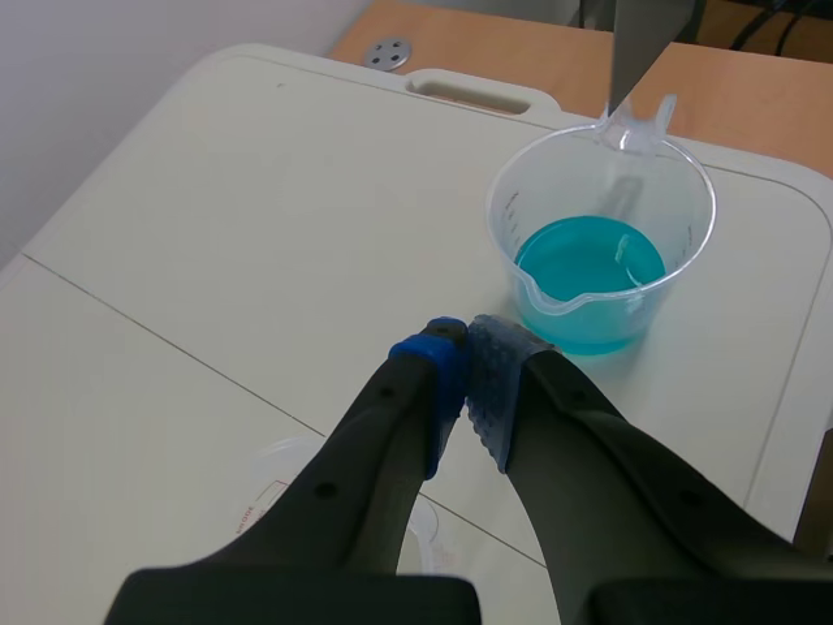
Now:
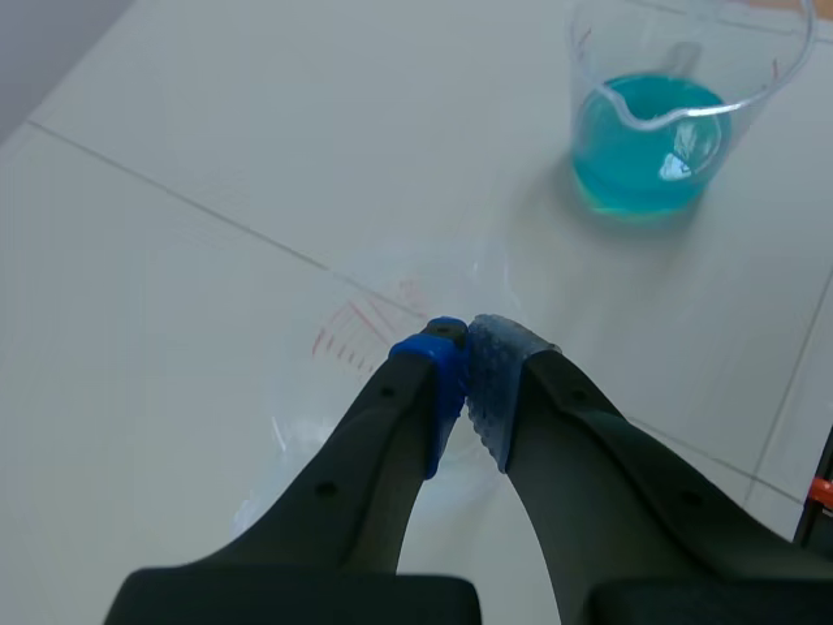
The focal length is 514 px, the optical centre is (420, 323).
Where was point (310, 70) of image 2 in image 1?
[277, 203]
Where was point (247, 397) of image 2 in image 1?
[200, 545]
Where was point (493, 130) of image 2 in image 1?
[445, 266]
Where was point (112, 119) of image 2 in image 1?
[96, 250]
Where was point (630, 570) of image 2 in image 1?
on the gripper
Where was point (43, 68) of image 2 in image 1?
[48, 189]
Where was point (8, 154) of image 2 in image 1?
[1, 285]
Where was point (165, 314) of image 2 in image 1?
[129, 453]
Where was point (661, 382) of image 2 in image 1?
hidden
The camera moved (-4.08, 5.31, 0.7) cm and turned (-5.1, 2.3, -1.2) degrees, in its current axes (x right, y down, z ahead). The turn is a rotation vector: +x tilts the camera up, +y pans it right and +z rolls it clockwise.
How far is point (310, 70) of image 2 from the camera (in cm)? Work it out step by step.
Same point in image 1: (277, 203)
Lens distortion: small
Corrected for the turn = (277, 203) rotated by (5.1, -2.3, 1.2) degrees = (254, 148)
Disparity in y = 148 - 70 = 78 px
Pixels from centre = 148 - 323 = -175 px
Depth = (focal length * move down - pixels from centre * move ahead) / disparity = (514 * 5.31 - (-175) * 0.7) / 78 = (2729.34 - (-122.5)) / 78 = 2851.84 / 78 = 36.6 cm
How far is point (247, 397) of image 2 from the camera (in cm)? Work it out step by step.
Same point in image 1: (200, 545)
Lens distortion: small
Corrected for the turn = (200, 545) rotated by (5.1, -2.3, 1.2) degrees = (179, 491)
Disparity in y = 491 - 397 = 94 px
Pixels from centre = 491 - 323 = 168 px
Depth = (focal length * move down - pixels from centre * move ahead) / disparity = (514 * 5.31 - 168 * 0.7) / 94 = (2729.34 - 117.6) / 94 = 2611.74 / 94 = 27.8 cm
